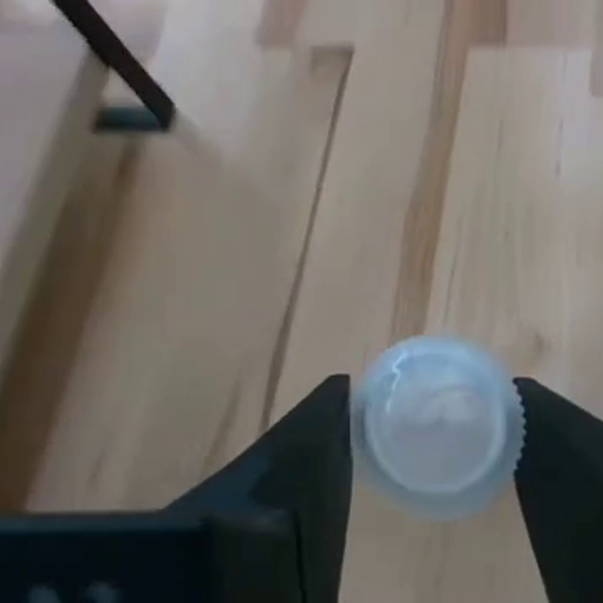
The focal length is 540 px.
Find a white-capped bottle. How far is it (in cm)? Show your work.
Pixel: (436, 421)
Opposite edges: (360, 381), (514, 466)
Span in the image = √((514 − 360)² + (466 − 381)²) = 176 px
Actual span ≈ 3.1 cm
Depth = focal length × actual span / span in the image = 540 × 3.1 / 176 = 9.5 cm
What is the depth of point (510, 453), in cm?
9.4
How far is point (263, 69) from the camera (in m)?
0.21
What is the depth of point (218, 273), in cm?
19.2
